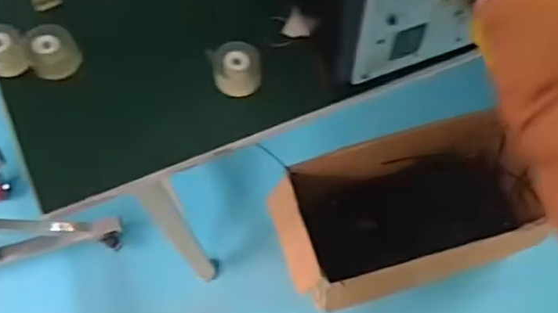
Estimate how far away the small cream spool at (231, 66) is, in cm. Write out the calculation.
Edges: (234, 41), (234, 98)
True size ~ 6.8 cm
Size in pixels = 98 - 41 = 57 px
Focal length ~ 590 px
Depth = focal length * true size / size in pixels = 590 * 6.8 / 57 = 70.4 cm
